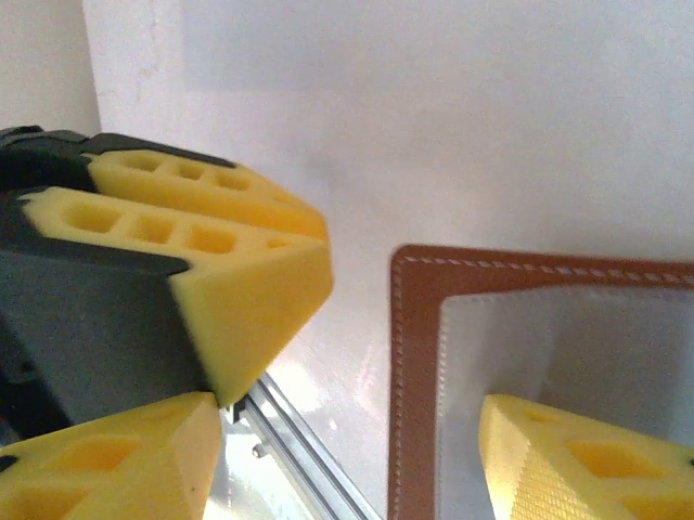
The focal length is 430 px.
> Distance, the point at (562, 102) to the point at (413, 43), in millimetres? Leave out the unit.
51
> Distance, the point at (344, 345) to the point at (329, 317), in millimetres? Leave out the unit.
15
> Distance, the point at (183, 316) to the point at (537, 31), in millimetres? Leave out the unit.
103
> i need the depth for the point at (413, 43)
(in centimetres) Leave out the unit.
13.0
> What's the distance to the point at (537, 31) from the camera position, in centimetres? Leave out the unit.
10.2
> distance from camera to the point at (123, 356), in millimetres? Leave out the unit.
82
